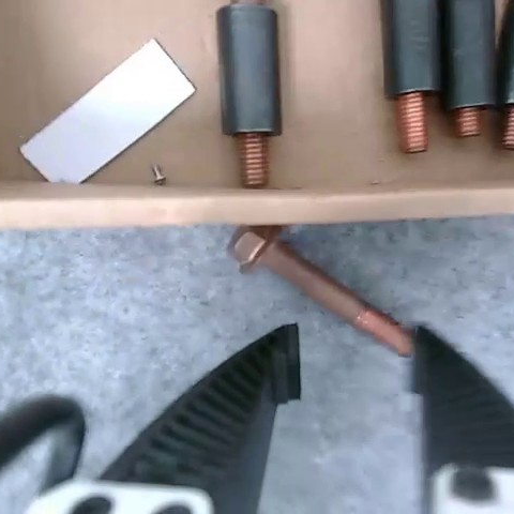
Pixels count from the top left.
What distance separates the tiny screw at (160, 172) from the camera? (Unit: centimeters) Around 14.8 cm.
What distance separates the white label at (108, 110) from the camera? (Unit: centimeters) Around 14.2 cm.
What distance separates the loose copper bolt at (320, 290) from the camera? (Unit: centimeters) Around 15.7 cm.
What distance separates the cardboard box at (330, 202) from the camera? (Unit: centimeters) Around 9.6 cm.
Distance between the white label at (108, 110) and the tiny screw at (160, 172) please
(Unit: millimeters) Around 22 mm.
